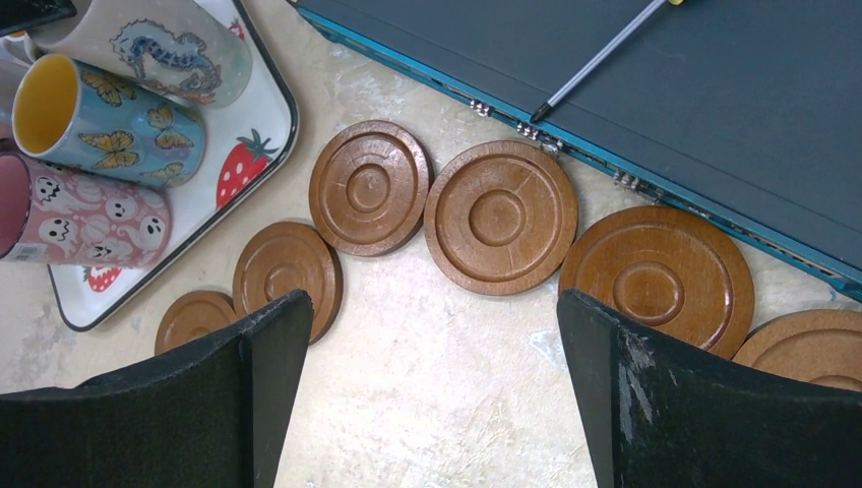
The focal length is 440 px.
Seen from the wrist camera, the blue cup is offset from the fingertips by 26 centimeters left.
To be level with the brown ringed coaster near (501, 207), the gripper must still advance 14 centimeters.
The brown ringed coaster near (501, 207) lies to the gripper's right.
